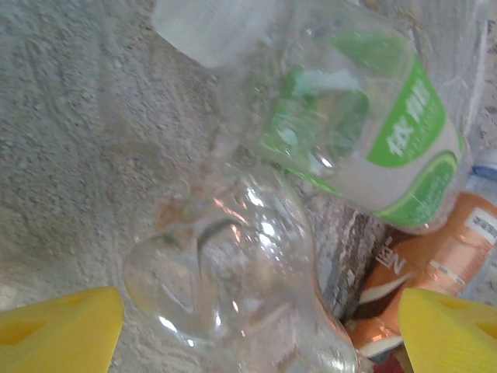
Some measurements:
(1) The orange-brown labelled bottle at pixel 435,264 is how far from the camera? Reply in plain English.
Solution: The orange-brown labelled bottle at pixel 435,264 sits about 20.0 centimetres away.
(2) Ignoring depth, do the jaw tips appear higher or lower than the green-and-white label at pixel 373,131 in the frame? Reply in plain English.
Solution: In the frame, the jaw tips appear lower than the green-and-white label at pixel 373,131.
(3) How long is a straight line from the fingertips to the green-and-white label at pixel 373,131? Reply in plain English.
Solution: Approximately 6.4 centimetres.
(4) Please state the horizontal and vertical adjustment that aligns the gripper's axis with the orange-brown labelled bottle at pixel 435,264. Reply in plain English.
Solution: To center the orange-brown labelled bottle at pixel 435,264 on the tool axis, the gripper moves 11.9 centimetres to the right and 6.1 centimetres down.
